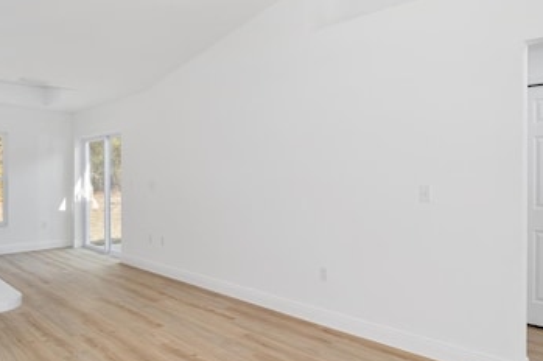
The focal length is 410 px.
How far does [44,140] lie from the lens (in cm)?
707

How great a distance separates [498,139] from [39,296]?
4607mm

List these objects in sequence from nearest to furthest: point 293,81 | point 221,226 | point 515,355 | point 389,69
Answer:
point 515,355 < point 389,69 < point 293,81 < point 221,226

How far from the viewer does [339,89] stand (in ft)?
11.4

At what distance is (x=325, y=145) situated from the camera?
3558 millimetres

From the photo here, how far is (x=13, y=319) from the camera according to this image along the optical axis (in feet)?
12.0

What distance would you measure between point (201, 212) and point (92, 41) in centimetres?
220

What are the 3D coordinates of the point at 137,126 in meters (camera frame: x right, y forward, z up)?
(-1.93, 5.85, 0.77)

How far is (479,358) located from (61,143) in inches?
281

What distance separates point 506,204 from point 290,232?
6.00 ft

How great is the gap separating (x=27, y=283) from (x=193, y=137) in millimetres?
2690

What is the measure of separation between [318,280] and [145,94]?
3.68 metres

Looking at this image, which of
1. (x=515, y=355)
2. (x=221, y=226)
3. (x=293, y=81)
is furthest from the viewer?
(x=221, y=226)

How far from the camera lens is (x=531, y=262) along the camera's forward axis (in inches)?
139

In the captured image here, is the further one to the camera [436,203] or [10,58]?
[10,58]

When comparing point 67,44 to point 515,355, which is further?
point 67,44

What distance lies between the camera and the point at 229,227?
4445 millimetres

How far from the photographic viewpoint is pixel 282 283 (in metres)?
3.91

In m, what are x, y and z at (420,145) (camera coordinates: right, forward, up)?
(1.08, 2.99, 0.25)

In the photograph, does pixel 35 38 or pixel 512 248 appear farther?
pixel 35 38

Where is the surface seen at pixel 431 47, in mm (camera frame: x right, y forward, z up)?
(1140, 2945, 949)

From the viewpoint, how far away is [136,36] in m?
4.25

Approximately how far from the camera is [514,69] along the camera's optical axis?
8.58 ft
